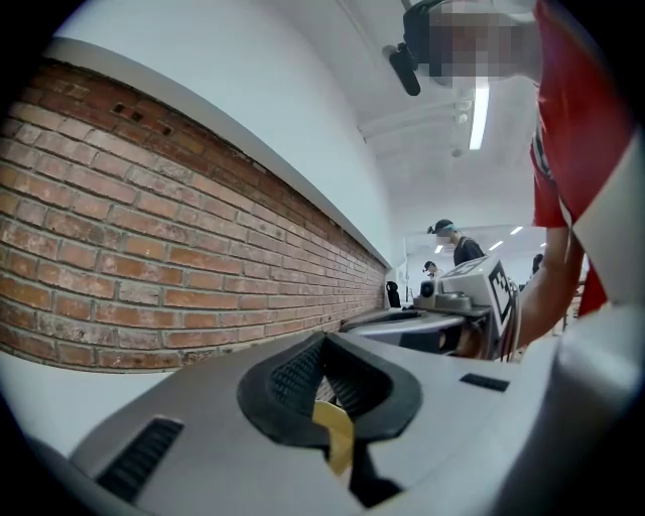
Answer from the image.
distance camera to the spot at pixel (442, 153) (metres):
1.942
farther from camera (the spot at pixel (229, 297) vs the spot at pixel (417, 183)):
spot at pixel (417, 183)
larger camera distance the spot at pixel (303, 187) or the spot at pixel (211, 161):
spot at pixel (303, 187)
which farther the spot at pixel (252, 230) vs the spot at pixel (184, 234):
spot at pixel (252, 230)
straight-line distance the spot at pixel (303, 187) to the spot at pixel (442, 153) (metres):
2.901
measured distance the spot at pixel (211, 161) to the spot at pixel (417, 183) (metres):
3.794
